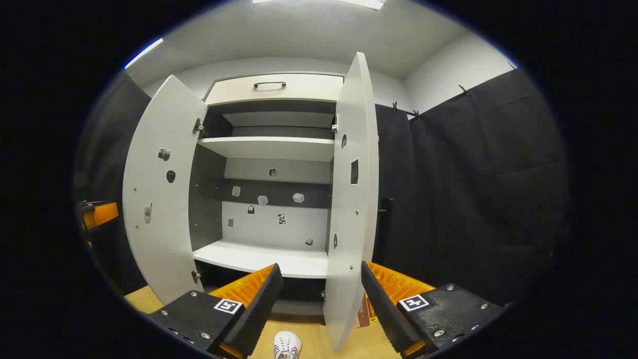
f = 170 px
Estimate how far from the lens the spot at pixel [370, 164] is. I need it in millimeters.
228 millimetres

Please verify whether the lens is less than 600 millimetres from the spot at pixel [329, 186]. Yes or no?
no

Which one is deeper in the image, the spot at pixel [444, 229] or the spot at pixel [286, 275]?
the spot at pixel [444, 229]

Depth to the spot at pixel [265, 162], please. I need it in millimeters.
800 millimetres

